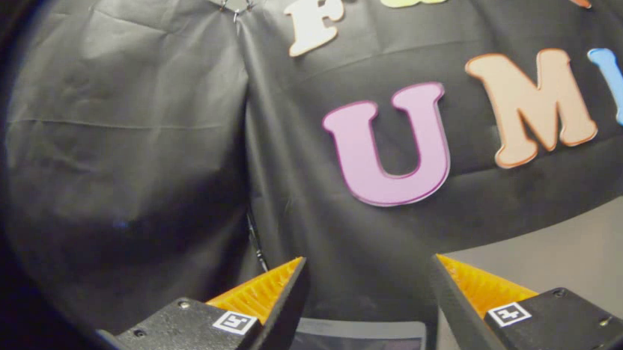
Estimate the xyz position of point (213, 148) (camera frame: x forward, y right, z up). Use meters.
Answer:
(0.603, -0.260, 0.073)

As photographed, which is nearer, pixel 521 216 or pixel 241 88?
pixel 521 216

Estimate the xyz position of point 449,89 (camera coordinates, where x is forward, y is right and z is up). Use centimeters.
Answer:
(42.6, 28.2, 20.8)

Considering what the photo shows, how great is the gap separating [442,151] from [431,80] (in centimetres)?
18.3

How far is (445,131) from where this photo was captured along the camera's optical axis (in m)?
0.43

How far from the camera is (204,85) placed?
60.9cm

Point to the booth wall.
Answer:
(132, 128)

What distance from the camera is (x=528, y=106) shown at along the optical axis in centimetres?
33.9

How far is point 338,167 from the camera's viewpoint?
1.813ft

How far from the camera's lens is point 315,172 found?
57.8cm

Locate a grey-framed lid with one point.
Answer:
(365, 330)

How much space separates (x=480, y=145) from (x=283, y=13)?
2.534 feet

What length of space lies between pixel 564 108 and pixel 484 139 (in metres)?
0.23

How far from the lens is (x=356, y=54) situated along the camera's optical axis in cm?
53.2

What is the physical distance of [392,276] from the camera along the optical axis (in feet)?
1.53

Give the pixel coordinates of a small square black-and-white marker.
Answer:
(235, 321)

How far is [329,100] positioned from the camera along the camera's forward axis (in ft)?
1.86

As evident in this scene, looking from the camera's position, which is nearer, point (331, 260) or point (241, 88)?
point (331, 260)

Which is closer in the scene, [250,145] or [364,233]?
[364,233]

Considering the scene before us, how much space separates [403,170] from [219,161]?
0.45 metres
